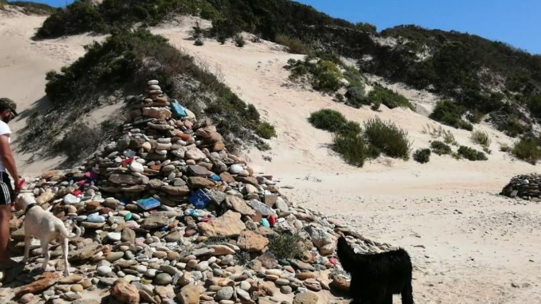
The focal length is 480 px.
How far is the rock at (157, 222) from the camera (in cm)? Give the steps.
Opposite edges: (140, 225), (169, 218)
Physical span ≈ 37.0 cm
Span in the image = √((169 - 140)² + (225 - 218)²) = 30 px
Depth = focal length × physical span / span in the image = 480 × 37.0 / 30 = 592.0 cm
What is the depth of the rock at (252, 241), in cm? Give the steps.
Opposite edges: (238, 236), (266, 247)
Physical span ≈ 35.9 cm
Span in the image = √((266 - 238)² + (247 - 236)²) = 30 px
Depth = focal length × physical span / span in the image = 480 × 35.9 / 30 = 574.4 cm
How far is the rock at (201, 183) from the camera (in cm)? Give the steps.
Opposite edges: (187, 182), (215, 182)
Physical span ≈ 37.9 cm
Span in the image = 215 - 187 = 28 px
Depth = focal length × physical span / span in the image = 480 × 37.9 / 28 = 649.7 cm
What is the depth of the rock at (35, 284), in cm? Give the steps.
Opposite edges: (17, 297), (56, 273)
Physical span ≈ 43.9 cm
Span in the image = √((56 - 17)² + (297 - 273)²) = 46 px
Depth = focal length × physical span / span in the image = 480 × 43.9 / 46 = 458.1 cm
